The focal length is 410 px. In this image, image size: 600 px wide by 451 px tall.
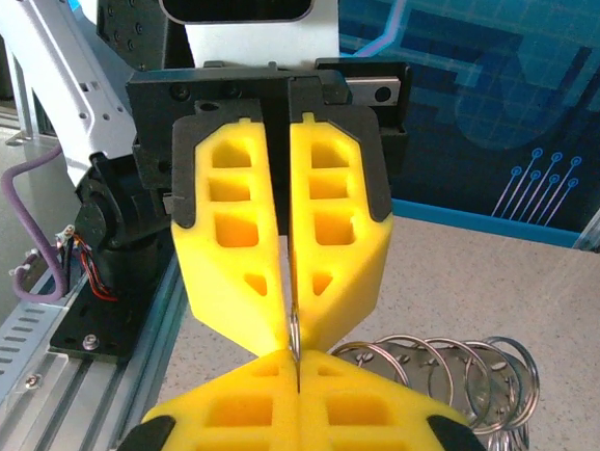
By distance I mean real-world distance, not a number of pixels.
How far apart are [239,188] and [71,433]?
0.983 feet

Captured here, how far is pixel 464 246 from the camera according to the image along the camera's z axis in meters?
0.641

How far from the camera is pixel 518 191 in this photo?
735mm

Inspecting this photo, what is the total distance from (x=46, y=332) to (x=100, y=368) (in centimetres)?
6.5

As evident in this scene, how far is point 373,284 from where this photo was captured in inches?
4.16

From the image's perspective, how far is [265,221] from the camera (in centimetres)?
10.1

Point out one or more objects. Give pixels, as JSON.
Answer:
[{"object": "keyring", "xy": [293, 328]}]

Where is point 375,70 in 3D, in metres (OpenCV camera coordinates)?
(0.027, -0.057, 0.147)

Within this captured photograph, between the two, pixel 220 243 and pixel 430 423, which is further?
pixel 220 243

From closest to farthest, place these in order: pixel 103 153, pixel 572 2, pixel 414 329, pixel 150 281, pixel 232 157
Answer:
pixel 232 157
pixel 103 153
pixel 150 281
pixel 414 329
pixel 572 2

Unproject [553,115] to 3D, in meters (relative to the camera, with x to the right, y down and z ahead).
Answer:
(0.411, -0.178, 0.657)

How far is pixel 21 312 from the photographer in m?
0.375

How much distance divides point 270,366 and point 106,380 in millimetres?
321

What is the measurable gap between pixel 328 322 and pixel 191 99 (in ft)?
0.277

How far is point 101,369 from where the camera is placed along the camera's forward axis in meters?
0.350

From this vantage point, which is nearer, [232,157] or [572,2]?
[232,157]

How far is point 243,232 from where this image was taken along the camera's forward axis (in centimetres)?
10.5

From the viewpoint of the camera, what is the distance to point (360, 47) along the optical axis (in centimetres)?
60.0
